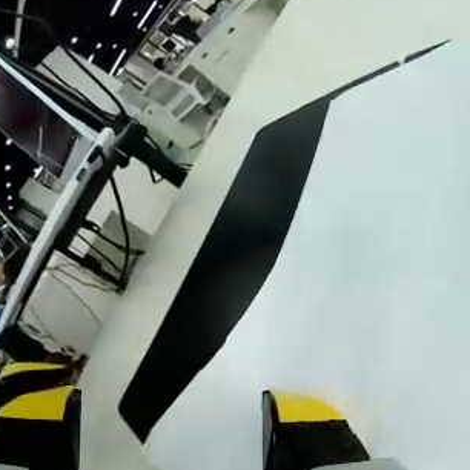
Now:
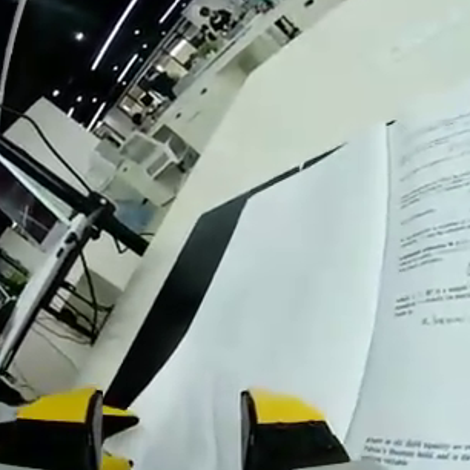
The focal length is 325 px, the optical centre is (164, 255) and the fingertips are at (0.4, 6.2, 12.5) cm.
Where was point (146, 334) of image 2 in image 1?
[199, 276]
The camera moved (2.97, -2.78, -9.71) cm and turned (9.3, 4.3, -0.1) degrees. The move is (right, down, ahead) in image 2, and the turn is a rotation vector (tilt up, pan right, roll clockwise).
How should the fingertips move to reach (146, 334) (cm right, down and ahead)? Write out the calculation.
In image 1: (199, 276)
Lens distortion: small
Without the rotation = (199, 276) rotated by (-9.3, -4.3, 0.1) degrees = (175, 330)
Shift in x = 175 - 146 = 29 px
Pixels from centre = 175 - 164 = 11 px
Depth = (focal length · move right - pixels from centre · move ahead) / shift = (325 · 2.97 - 11 · (-9.71)) / 29 = (965.25 - (-106.81)) / 29 = 1072.06 / 29 = 37.0 cm
Right of the camera ≈ -2.1 cm
Down from the camera ≈ 9.2 cm
Offset = (right, down, depth) - fingertips = (-2.1, 9.2, 37.0) - (0.4, 6.2, 12.5) = (-2.5, 3.0, 24.5) cm
Between the fingers? no
